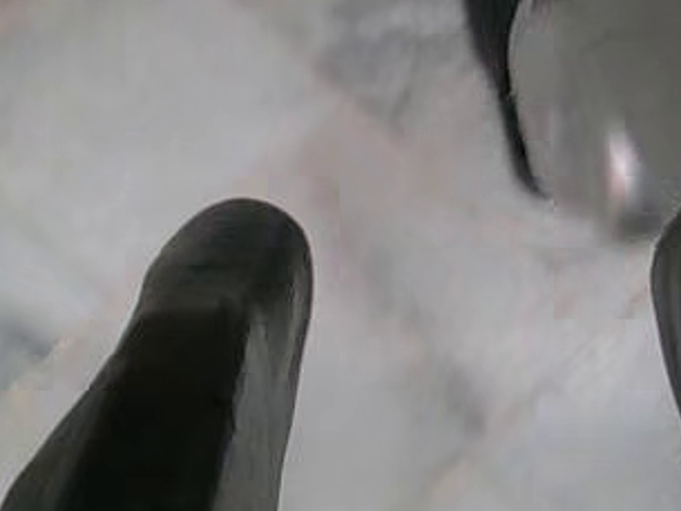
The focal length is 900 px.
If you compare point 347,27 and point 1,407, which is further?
point 1,407

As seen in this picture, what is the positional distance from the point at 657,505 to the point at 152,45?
0.476 m

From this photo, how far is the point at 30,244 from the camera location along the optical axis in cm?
65.6

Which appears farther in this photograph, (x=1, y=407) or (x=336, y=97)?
(x=1, y=407)

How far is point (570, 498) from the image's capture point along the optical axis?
2.126 feet

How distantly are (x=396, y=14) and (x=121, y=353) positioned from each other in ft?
1.719

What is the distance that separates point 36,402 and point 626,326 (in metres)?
0.434

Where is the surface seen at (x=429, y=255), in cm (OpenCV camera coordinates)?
(6.2, 0.0, 61.1)

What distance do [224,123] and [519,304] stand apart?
0.766ft

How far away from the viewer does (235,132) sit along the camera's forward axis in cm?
60.8

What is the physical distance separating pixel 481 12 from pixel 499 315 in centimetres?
20.5

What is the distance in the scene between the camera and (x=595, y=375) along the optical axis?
0.618 m

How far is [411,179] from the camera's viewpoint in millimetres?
598

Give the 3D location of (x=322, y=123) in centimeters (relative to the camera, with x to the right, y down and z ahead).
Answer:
(-1.0, -8.7, 59.7)

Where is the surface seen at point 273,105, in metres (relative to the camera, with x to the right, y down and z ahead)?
(-0.043, -0.099, 0.599)

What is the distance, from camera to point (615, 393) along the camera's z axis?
620 mm

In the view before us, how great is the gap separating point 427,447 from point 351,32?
29.7 centimetres

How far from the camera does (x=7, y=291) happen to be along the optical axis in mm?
670

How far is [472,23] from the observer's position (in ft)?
1.832

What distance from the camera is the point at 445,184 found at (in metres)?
0.595
